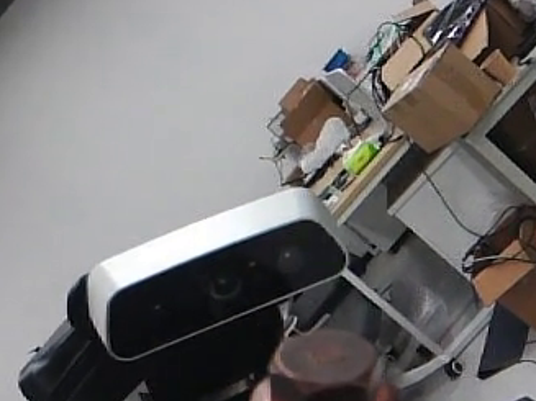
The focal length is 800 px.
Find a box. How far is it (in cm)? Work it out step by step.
Pixel: (448, 95)
Opposite edges: (408, 137), (473, 64)
Size in the image = √((473 - 408)² + (137 - 64)²) = 98 px
Physical size ≈ 31.0 cm
Depth = focal length × physical size / size in the image = 800 × 31.0 / 98 = 253.1 cm
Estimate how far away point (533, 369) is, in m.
2.569
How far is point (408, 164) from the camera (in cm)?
307.7
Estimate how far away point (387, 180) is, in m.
3.168
